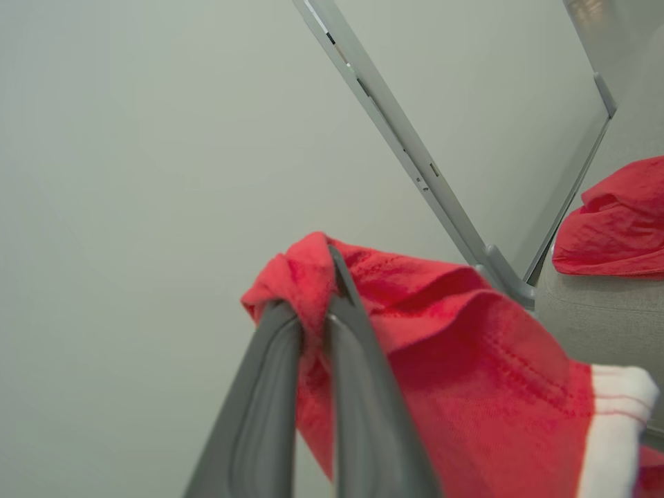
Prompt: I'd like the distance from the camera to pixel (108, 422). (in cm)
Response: Close to 41.5 cm.

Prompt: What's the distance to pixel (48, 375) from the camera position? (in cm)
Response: Roughly 37.3 cm.

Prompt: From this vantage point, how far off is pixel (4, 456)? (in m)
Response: The camera is 0.348 m from pixel (4, 456).

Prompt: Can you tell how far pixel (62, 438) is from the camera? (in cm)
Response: Looks like 38.4 cm.

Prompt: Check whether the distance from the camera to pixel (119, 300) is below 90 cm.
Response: Yes.

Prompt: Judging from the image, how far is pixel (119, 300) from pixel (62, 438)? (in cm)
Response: Around 18.0 cm.

